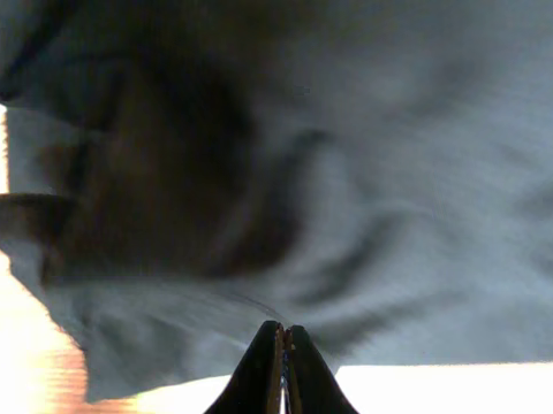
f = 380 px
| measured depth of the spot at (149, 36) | 11 cm |
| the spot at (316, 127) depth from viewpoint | 13 cm |
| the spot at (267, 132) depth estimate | 13 cm |
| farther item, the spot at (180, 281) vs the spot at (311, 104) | the spot at (180, 281) |
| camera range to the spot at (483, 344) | 20 cm |
